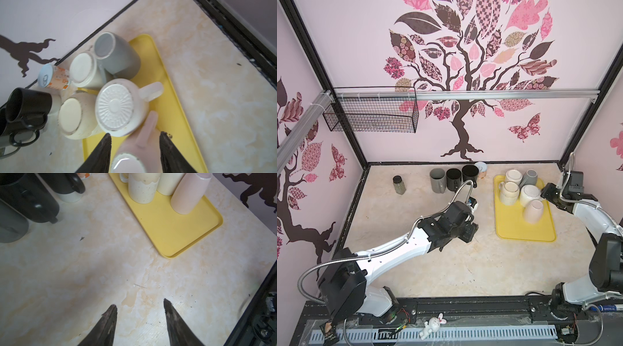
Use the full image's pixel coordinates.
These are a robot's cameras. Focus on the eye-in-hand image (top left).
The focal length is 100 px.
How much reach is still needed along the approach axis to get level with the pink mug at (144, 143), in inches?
0.9 inches
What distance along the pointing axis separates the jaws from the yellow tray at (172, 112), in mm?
95 millimetres
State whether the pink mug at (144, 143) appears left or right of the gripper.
Right
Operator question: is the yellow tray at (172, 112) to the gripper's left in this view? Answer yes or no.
No
